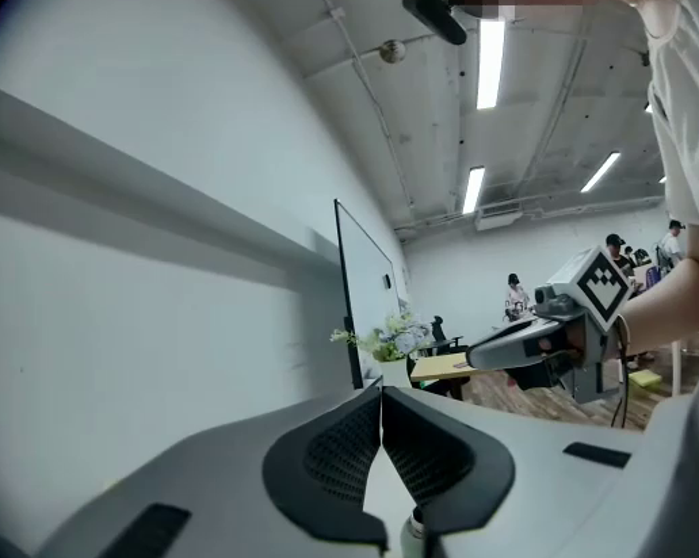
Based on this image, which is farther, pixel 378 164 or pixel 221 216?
pixel 378 164

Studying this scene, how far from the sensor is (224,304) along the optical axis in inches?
27.10

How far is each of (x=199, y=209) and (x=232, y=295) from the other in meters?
0.326

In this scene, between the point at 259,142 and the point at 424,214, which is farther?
the point at 424,214

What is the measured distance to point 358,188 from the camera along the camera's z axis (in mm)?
2102

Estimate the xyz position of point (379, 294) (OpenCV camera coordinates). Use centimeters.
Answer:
(19.9, 10.3, 132.7)

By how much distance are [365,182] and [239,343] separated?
7.858ft

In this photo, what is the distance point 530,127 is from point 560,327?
3784mm

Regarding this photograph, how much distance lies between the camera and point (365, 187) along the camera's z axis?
2.416 metres

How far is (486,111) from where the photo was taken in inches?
72.93

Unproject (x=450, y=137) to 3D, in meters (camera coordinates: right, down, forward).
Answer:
(1.340, -1.998, 2.304)

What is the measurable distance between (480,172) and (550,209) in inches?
97.64

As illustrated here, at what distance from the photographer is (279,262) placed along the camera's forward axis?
1.000m

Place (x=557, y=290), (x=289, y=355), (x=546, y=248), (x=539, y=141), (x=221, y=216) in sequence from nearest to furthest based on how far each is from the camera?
1. (x=557, y=290)
2. (x=221, y=216)
3. (x=289, y=355)
4. (x=539, y=141)
5. (x=546, y=248)

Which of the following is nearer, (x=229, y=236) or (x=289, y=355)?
(x=229, y=236)

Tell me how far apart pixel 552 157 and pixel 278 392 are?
4.842 metres

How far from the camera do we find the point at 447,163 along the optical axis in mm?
2781

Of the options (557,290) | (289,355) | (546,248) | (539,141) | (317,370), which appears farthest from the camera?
(546,248)

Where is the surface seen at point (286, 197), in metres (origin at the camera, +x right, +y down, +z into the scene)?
(-0.293, -0.374, 0.902)

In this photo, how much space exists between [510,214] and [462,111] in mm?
2495

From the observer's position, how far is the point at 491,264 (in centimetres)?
377.4

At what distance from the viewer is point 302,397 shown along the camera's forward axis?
3.013ft

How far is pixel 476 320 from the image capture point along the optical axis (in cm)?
373.8
